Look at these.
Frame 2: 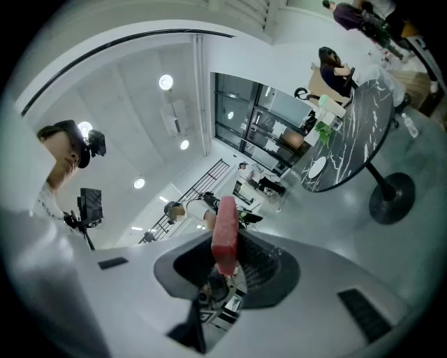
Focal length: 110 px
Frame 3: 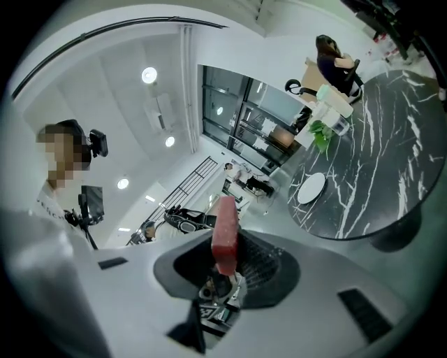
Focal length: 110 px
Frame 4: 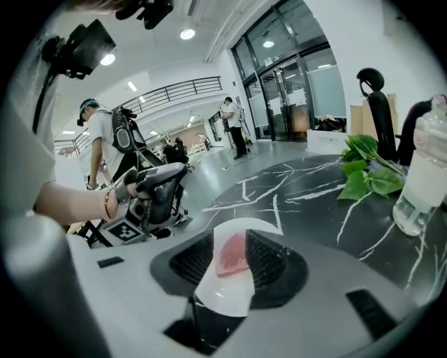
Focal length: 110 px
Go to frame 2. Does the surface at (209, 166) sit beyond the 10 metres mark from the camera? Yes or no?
no
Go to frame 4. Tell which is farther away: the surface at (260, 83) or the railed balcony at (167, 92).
railed balcony at (167, 92)
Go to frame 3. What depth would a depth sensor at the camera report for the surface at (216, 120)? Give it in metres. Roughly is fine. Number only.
4.6
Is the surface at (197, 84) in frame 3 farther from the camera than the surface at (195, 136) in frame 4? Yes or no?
no
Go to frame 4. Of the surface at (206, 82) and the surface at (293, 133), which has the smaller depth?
surface at (293, 133)
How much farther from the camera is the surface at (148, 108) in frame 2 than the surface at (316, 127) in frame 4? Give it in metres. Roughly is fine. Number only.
1.2
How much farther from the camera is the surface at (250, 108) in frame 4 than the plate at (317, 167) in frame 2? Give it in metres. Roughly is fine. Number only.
3.6
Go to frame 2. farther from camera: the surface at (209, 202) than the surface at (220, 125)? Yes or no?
no
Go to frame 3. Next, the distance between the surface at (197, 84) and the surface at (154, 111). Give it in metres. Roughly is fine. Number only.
2.0
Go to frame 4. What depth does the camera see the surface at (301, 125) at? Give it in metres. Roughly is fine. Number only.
2.6
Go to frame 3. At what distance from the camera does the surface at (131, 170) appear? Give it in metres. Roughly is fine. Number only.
4.1
